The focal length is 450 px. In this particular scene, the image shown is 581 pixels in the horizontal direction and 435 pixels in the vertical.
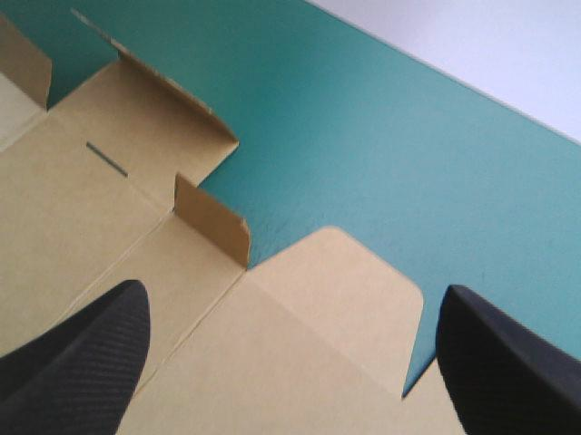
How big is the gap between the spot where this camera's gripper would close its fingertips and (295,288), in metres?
0.312

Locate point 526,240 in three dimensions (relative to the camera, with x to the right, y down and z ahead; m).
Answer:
(0.246, 0.046, 0.468)

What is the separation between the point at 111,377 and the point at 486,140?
1.634 ft

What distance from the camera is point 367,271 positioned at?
0.441 m

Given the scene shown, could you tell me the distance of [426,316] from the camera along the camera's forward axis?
1.410ft

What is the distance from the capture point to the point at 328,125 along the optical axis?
1.647ft

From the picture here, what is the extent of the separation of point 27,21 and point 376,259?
0.477 metres

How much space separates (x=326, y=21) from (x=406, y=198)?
248mm

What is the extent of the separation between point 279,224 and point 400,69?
0.247 meters

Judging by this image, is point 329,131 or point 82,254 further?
point 329,131

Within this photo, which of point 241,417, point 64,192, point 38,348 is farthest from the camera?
point 64,192

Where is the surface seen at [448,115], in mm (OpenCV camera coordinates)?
(183, -94, 519)

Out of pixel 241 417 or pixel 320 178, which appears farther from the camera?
pixel 320 178

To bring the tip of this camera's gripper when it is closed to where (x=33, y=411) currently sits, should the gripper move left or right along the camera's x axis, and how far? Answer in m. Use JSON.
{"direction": "left", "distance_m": 0.041}

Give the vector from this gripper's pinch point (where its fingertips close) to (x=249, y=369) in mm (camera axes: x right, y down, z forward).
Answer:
(-37, 121, 276)

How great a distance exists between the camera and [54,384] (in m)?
0.076

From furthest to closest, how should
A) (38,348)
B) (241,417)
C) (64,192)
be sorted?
(64,192) > (241,417) > (38,348)

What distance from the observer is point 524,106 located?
0.533 meters

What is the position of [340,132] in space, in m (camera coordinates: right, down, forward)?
(0.057, -0.071, 0.500)

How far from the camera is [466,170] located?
494 mm

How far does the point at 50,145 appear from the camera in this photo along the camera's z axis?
0.464m

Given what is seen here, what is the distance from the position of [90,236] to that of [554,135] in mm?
514

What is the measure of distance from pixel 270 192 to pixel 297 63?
0.169 metres

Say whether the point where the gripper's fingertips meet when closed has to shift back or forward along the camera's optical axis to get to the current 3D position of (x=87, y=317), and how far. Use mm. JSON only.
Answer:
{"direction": "back", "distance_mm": 26}

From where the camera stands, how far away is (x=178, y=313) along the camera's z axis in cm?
41.1

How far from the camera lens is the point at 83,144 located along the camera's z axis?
0.468 metres
